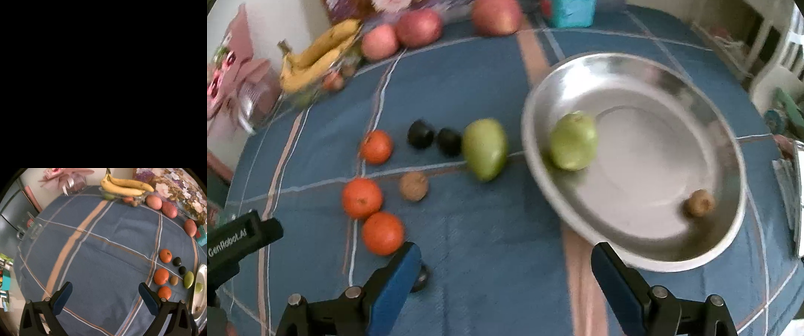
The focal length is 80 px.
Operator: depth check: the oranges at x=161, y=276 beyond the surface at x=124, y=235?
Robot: No
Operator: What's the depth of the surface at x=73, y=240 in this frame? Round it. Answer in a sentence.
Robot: The surface at x=73, y=240 is at a depth of 21 cm.
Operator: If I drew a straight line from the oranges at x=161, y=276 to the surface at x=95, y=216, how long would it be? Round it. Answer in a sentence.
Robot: Taking depth into account, the oranges at x=161, y=276 and the surface at x=95, y=216 are 25 cm apart.
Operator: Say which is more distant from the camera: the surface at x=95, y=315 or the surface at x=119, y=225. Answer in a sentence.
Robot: Looking at the surface at x=95, y=315 and the surface at x=119, y=225, the one further back is the surface at x=119, y=225.
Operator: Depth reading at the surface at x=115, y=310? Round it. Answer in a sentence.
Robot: The scene depth at the surface at x=115, y=310 is 14 cm.
